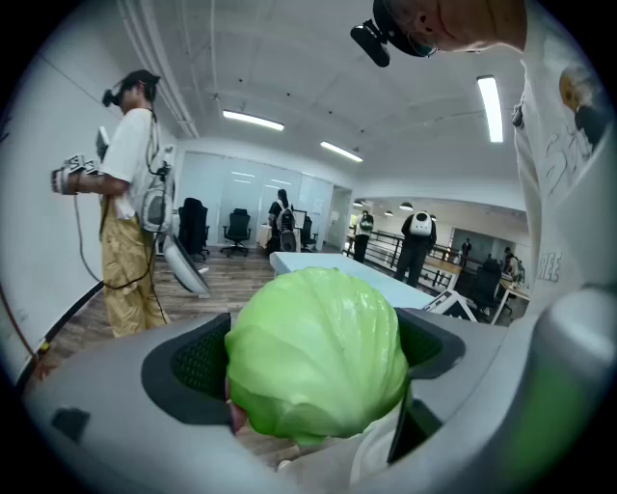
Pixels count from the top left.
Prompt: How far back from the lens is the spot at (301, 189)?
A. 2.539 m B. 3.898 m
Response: B.

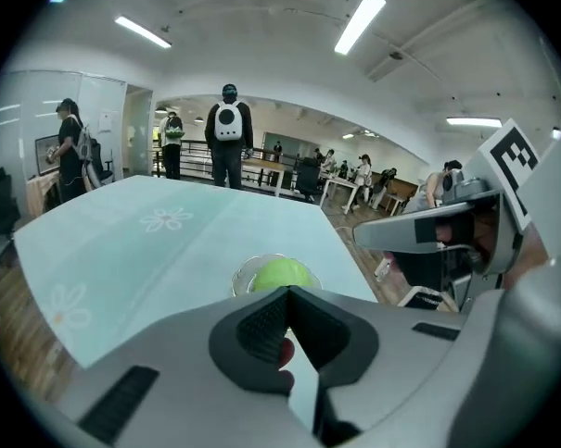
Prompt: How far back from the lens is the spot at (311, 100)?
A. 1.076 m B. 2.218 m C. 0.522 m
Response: B.

